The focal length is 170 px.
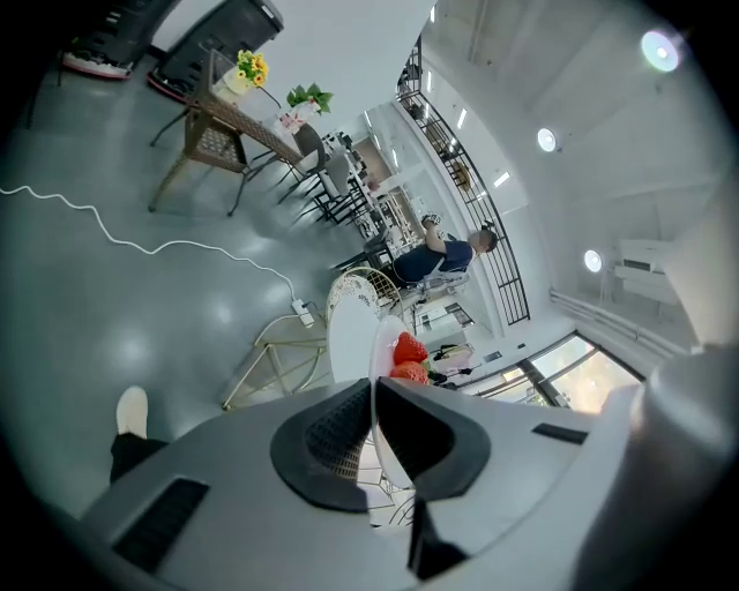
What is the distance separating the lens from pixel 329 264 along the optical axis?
1.963m

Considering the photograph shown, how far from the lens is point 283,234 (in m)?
1.405

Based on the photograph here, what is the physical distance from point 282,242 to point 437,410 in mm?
1585

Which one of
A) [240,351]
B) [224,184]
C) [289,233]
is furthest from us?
[289,233]

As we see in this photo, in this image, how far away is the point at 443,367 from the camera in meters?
3.915

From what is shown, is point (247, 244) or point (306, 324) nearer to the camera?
point (247, 244)

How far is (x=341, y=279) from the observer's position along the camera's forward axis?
0.828 metres

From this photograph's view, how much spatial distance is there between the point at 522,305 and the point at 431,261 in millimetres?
4031

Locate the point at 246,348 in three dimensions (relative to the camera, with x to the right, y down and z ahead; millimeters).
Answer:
(-630, 264, 763)

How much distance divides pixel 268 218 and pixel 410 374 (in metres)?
1.630

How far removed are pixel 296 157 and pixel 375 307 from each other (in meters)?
0.945

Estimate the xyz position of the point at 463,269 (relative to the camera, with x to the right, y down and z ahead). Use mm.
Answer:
(779, -224, 1370)

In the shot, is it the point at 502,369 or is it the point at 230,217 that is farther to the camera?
the point at 502,369

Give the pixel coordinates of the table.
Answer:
(349, 337)

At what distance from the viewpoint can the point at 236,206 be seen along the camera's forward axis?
958mm

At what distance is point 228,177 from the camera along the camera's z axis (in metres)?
0.957

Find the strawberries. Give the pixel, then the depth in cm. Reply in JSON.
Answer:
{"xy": [408, 358], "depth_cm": 13.5}

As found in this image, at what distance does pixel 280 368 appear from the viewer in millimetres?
896

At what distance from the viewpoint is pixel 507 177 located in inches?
110.67
